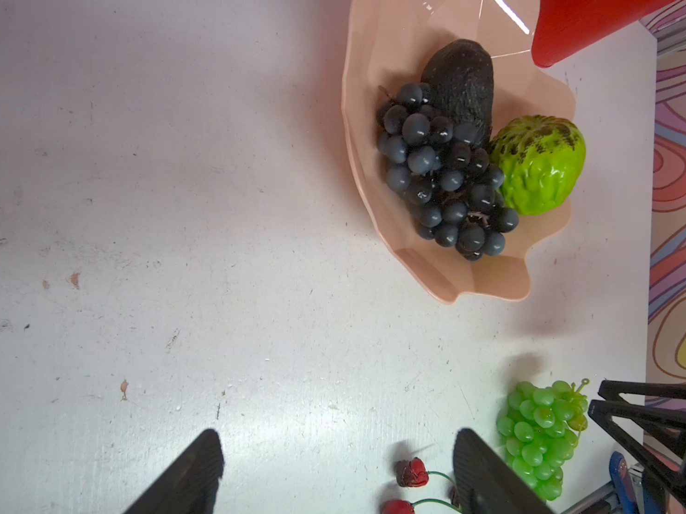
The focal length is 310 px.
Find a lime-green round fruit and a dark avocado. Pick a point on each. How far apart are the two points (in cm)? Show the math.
Lime-green round fruit: pixel (539, 151), depth ≈ 23.3 cm
Dark avocado: pixel (459, 76), depth ≈ 23.0 cm
Offset across the image ≈ 8.0 cm
Depth offset = 23.3 - 23.0 = 0.3 cm
Straight-line distance = √(offset across the image² + depth offset²) = √(8.0² + 0.3²) = 8.0 cm
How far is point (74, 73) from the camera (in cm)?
16.7
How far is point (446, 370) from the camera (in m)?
0.311
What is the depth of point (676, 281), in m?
0.567
